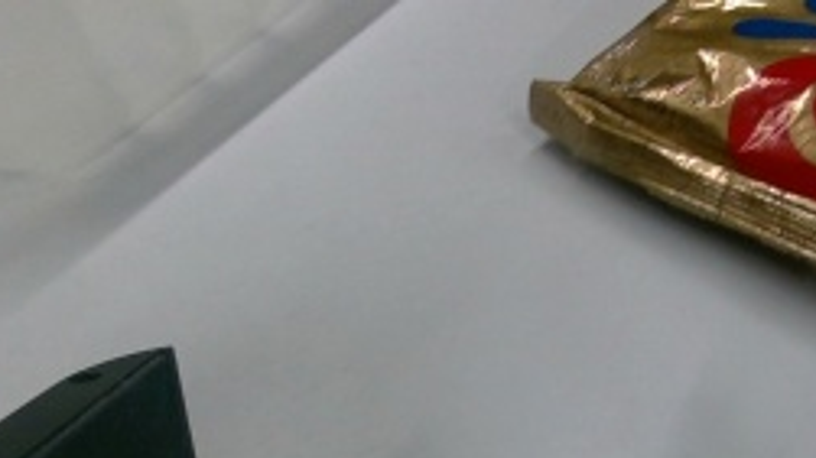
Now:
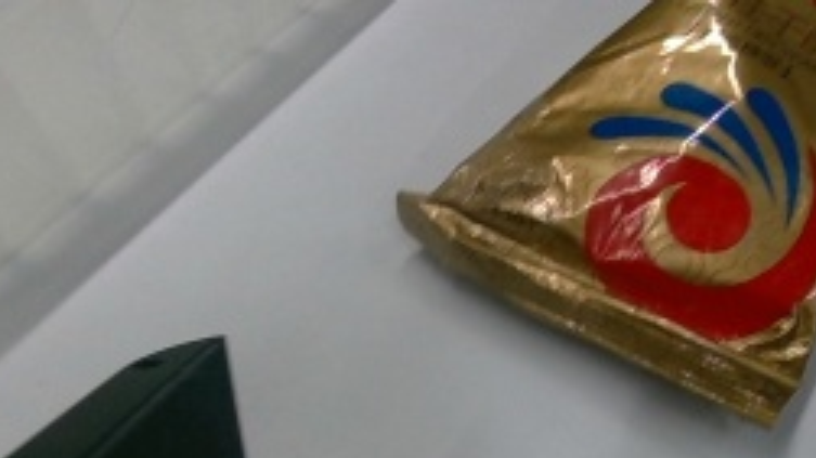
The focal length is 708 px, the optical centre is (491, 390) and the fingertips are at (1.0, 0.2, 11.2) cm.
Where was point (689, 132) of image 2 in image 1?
out of view
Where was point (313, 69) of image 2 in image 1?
out of view
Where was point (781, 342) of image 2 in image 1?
out of view
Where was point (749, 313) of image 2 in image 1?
out of view
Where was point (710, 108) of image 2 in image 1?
out of view
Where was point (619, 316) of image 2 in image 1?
[763, 201]
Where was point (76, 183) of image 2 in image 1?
[196, 64]
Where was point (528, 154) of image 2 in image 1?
[669, 47]
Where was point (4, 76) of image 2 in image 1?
out of view
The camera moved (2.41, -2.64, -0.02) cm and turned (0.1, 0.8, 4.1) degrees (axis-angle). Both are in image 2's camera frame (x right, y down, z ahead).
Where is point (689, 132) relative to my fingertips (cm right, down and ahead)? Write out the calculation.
Same point in image 1: out of view, so can't triangulate
Depth by eye ≈ 15.0 cm
Right of the camera = (x - centre x) × depth / focal length = (689 - 491) × 15.0 / 708 = 4.2 cm
Down from the camera = (y - centre y) × depth / focal length = (132 - 390) × 15.0 / 708 = -5.5 cm
Offset = (right, down, depth) - fingertips = (4.2, -5.5, 15.0) - (1.0, 0.2, 11.2) = (3.2, -5.7, 3.8) cm
Would closing now pinch that exact spot? no
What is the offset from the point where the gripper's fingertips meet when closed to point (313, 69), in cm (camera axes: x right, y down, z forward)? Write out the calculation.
Same point in image 1: out of view, so can't triangulate
Depth by eye ≈ 21.8 cm
Right of the camera = (x - centre x) × depth / focal length = (313 - 491) × 21.8 / 708 = -5.5 cm
Down from the camera = (y - centre y) × depth / focal length = (69 - 390) × 21.8 / 708 = -9.9 cm
Offset = (right, down, depth) - fingertips = (-5.5, -9.9, 21.8) - (1.0, 0.2, 11.2) = (-6.5, -10.1, 10.6) cm
Would closing now pinch that exact spot? no
